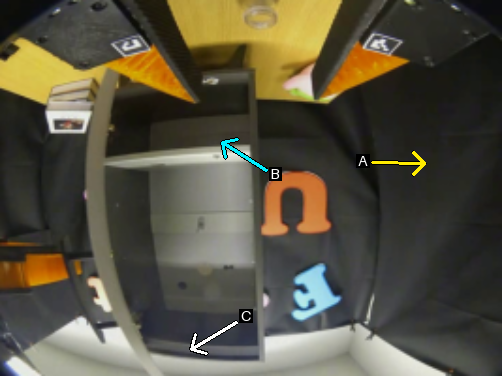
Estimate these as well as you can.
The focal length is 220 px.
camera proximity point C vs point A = point C
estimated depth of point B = 26 inches
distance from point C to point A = 40 inches
